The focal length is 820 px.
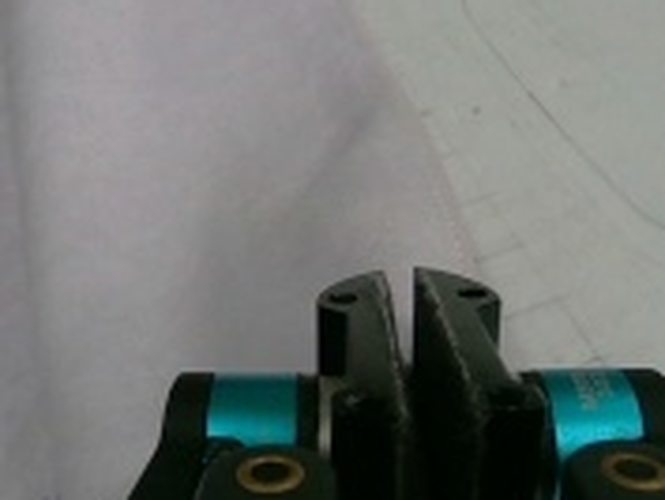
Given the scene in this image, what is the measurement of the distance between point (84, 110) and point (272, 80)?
0.051 m

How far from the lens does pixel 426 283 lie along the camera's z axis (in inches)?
4.55

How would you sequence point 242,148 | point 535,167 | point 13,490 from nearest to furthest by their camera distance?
point 13,490 < point 242,148 < point 535,167

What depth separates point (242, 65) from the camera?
23.0 centimetres

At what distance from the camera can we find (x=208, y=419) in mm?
85

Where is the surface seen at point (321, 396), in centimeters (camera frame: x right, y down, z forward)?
(-0.1, 1.6, 8.8)

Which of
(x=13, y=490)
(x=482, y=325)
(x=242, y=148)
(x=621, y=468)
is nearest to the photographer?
(x=621, y=468)

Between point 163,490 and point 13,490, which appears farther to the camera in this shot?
point 13,490

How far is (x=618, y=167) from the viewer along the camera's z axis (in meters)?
0.235

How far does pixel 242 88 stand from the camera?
225mm

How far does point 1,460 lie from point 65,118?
0.299 ft

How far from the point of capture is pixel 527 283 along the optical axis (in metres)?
0.211

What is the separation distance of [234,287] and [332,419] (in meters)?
0.109

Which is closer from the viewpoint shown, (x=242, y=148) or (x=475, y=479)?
(x=475, y=479)

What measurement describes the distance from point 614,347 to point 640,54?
0.113 meters

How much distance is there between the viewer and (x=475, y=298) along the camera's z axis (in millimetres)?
110

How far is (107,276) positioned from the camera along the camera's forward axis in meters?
0.194

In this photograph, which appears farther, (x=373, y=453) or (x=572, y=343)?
(x=572, y=343)

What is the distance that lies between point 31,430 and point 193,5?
0.423 ft

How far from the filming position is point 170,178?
0.210 metres

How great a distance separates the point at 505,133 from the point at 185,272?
10.9 centimetres

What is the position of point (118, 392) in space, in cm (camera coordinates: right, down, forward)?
(-4.7, 3.1, 17.5)

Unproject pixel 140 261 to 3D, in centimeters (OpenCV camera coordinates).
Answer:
(-4.6, 0.3, 19.6)
